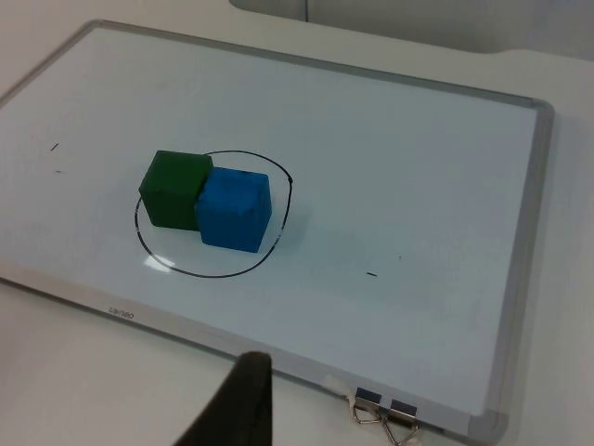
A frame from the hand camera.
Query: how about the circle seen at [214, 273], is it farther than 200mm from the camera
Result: yep
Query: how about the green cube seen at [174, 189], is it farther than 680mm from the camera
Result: nope
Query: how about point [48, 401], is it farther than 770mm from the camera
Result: nope
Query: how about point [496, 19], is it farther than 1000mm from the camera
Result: nope
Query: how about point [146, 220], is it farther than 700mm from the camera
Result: nope
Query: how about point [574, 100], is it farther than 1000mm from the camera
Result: nope
